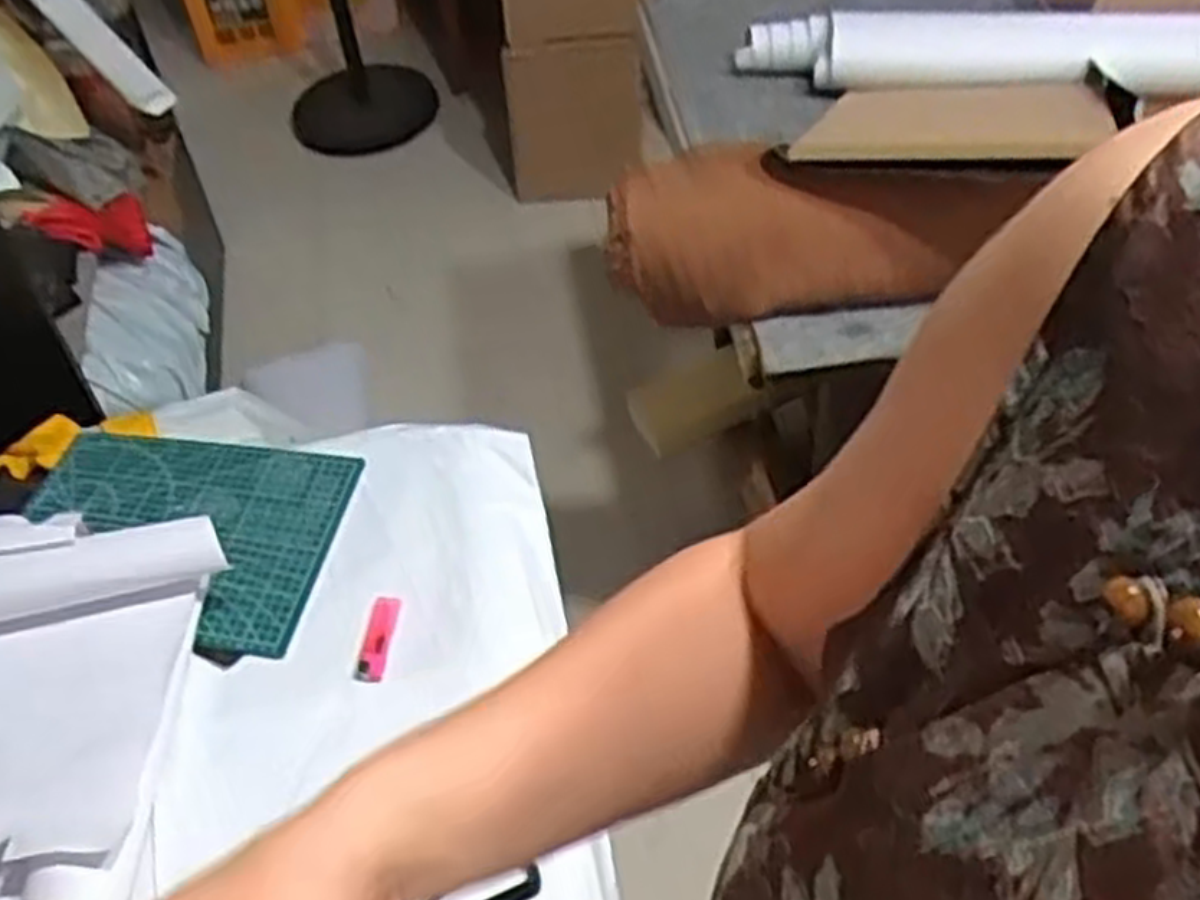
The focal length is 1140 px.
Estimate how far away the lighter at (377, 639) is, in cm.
92.1
